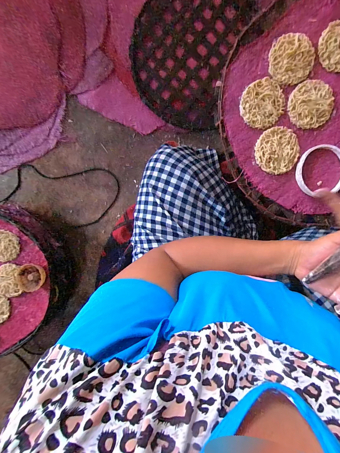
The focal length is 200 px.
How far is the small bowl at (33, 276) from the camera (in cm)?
45.9
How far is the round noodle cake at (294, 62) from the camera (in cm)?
33.4
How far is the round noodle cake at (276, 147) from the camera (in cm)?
35.2
